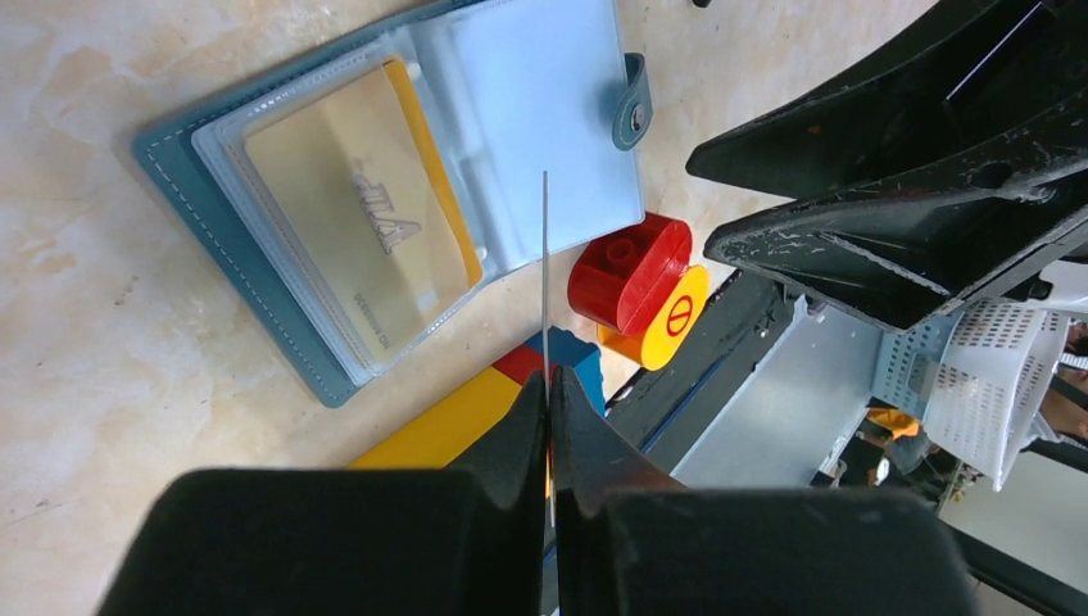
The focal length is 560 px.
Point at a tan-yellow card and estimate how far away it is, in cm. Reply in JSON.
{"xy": [345, 159], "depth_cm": 16.1}
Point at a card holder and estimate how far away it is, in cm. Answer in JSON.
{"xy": [236, 161], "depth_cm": 14.1}
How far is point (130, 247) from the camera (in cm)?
14.2
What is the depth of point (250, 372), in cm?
17.6
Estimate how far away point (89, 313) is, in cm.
14.0
